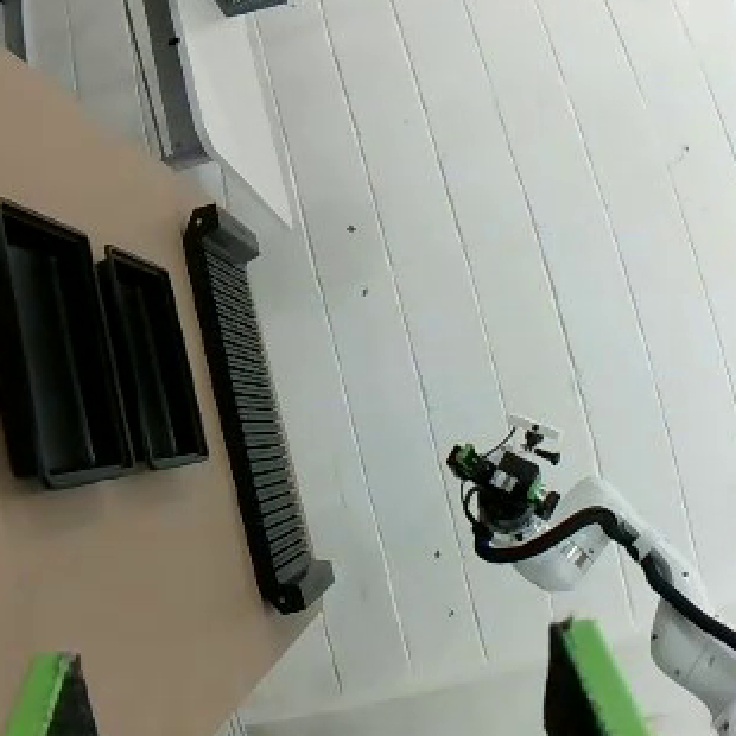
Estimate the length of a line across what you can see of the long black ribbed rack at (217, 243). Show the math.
Actual size ≈ 46.8 cm
Opposite edges: (209, 208), (302, 608)
Size in the image = √((302 - 209)² + (608 - 208)²) = 411 px
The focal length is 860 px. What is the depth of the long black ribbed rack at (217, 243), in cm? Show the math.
Depth = focal length × actual size / size in the image = 860 × 46.8 / 411 = 97.9 cm
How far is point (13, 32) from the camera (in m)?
2.423
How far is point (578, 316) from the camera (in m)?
2.048
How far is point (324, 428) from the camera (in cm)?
215.4
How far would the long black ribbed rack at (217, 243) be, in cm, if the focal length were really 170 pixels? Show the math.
Depth = focal length × actual size / size in the image = 170 × 46.8 / 411 = 19.4 cm
